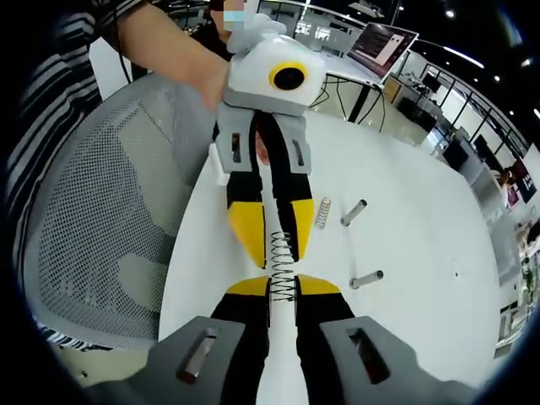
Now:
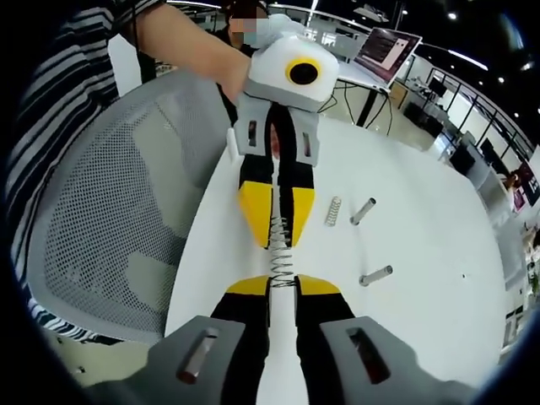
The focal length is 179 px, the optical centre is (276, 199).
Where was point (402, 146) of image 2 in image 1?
[394, 143]
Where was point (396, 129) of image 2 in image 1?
[389, 123]
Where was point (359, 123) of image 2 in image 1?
[351, 118]
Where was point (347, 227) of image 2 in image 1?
[337, 228]
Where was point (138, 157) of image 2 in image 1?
[125, 159]
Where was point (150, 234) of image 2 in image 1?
[140, 237]
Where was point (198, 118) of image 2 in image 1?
[187, 115]
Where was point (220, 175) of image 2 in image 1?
[209, 174]
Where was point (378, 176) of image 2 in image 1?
[369, 174]
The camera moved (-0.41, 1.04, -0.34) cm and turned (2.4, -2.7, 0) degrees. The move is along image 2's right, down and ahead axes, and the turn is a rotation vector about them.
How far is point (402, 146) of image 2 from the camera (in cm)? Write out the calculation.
Same point in image 1: (394, 143)
Lens distortion: too large to triangulate
Depth ~ 48.9 cm
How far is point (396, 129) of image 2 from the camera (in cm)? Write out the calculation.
Same point in image 1: (389, 123)
Lens distortion: too large to triangulate
Depth ~ 265.6 cm
